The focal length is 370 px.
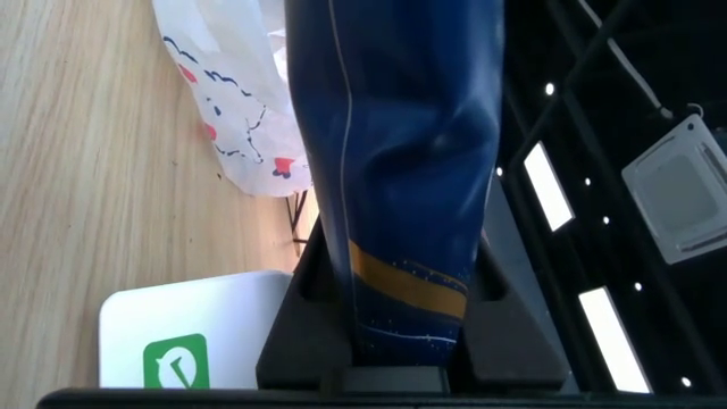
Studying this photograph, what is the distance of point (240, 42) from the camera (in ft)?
0.518

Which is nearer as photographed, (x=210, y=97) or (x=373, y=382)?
(x=373, y=382)

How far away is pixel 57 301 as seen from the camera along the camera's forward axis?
10.4 cm

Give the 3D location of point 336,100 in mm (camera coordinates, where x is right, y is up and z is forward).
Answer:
(-4, 15, 51)

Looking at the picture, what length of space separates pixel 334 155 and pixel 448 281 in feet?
0.093

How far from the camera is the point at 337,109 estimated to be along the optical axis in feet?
0.168

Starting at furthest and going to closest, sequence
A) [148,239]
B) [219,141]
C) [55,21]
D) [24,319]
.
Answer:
[219,141], [148,239], [55,21], [24,319]

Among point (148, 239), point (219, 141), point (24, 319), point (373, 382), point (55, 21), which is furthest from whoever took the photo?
point (219, 141)

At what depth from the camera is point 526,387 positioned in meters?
0.064

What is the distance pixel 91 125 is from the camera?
134 millimetres

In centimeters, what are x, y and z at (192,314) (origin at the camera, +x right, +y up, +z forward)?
(-5.0, -3.2, 10.9)

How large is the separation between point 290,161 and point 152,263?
14.6 centimetres

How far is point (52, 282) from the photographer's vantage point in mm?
104

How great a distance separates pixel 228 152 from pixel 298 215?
30.3 cm

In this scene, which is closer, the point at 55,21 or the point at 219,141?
the point at 55,21

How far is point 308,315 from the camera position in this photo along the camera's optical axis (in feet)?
0.252

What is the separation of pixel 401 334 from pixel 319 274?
28 mm

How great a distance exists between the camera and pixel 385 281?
62 millimetres

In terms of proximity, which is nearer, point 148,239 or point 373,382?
point 373,382

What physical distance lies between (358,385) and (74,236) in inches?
4.15

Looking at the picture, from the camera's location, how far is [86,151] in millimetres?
129

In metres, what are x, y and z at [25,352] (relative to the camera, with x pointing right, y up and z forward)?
(-0.084, -0.037, 0.092)
